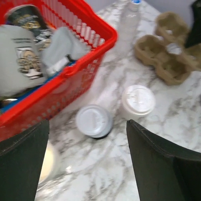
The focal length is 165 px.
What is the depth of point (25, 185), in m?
0.097
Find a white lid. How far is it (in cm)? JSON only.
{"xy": [93, 122], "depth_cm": 47.6}
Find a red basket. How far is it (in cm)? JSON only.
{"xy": [106, 29], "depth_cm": 35.4}
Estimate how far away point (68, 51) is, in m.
0.373
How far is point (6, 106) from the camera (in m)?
0.313
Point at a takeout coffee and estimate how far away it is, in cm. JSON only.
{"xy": [138, 100], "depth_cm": 42.4}
